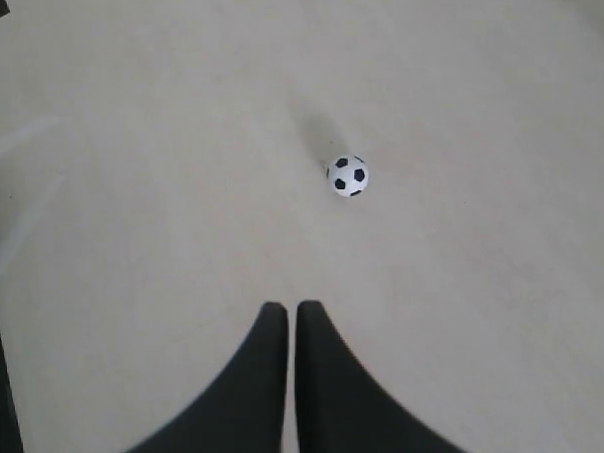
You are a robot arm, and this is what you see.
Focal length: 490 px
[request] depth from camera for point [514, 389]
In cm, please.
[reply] 34.6 centimeters
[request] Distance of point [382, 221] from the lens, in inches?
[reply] 16.2 inches
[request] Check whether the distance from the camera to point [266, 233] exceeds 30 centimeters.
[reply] Yes
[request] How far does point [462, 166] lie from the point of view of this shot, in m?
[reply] 0.419 meters
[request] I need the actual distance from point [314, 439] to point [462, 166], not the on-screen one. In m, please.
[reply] 0.386 meters
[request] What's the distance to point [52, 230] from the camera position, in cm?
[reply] 45.8 centimeters
